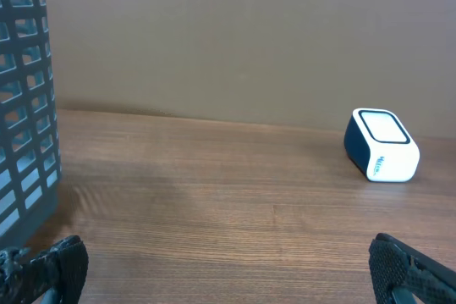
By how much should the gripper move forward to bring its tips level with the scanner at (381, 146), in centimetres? About 33.4 centimetres.
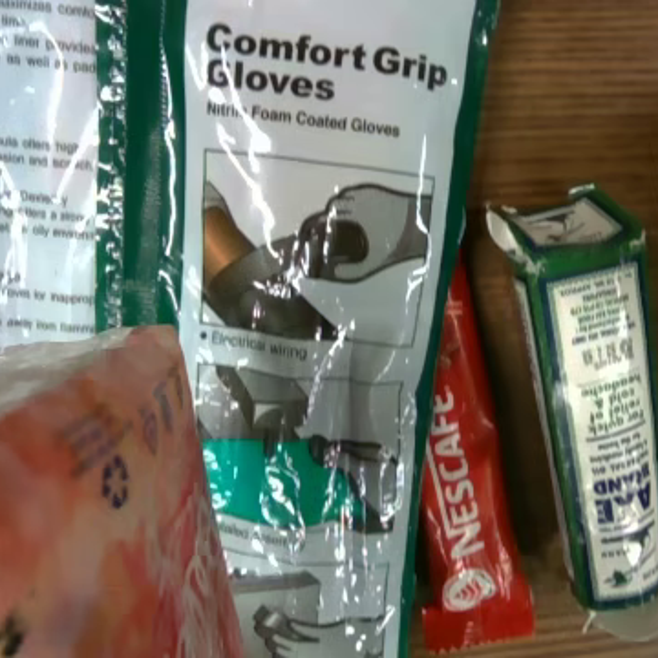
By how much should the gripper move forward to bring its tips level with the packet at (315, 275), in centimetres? About 5.4 centimetres.
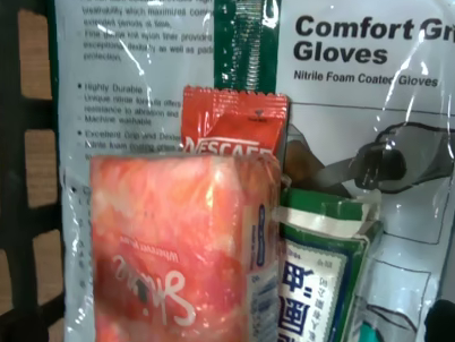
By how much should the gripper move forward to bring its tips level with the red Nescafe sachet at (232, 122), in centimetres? About 4.5 centimetres.
